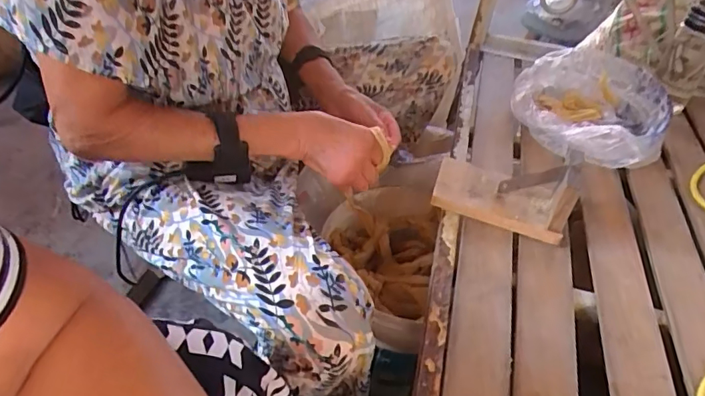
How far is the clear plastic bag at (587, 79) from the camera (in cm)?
81.2
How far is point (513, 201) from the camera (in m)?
0.573
